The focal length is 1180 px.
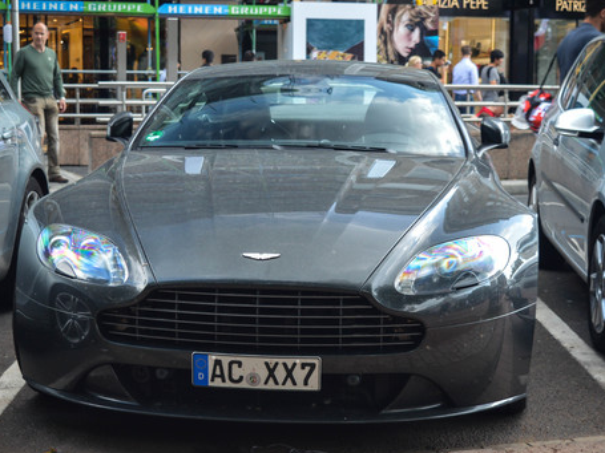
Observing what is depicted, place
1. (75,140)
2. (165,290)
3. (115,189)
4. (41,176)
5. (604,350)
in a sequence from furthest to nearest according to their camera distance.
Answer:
1. (75,140)
2. (41,176)
3. (604,350)
4. (115,189)
5. (165,290)

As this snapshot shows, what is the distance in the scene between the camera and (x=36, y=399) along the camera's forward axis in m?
4.98

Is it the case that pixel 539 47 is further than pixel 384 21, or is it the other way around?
pixel 539 47

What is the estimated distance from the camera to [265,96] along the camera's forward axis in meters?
6.01

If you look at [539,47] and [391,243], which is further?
[539,47]

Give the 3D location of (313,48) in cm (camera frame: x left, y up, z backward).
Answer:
(-18, 297, -1980)

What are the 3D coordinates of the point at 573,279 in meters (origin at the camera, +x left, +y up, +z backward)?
(-1.83, -0.36, -8.02)

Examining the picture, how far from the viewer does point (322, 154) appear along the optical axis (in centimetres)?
544

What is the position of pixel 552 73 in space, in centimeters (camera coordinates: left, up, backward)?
(-639, 391, -3050)

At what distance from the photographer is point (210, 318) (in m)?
4.18

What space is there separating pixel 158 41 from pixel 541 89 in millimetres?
17946

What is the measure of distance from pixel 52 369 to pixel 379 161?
5.88 feet

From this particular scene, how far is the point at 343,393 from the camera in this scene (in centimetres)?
426

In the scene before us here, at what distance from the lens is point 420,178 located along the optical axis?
506 cm

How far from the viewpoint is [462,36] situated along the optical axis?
2901 centimetres

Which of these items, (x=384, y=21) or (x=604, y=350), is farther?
(x=384, y=21)

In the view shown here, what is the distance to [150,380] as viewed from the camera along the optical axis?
4.31 metres

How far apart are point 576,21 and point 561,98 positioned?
22864 millimetres

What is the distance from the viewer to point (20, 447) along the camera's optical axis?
14.4 ft

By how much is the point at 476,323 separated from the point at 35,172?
12.2 feet

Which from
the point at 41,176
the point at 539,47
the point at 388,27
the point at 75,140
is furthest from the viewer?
the point at 539,47

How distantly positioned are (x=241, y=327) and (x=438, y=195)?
110 centimetres

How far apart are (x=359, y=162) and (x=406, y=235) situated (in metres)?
0.93
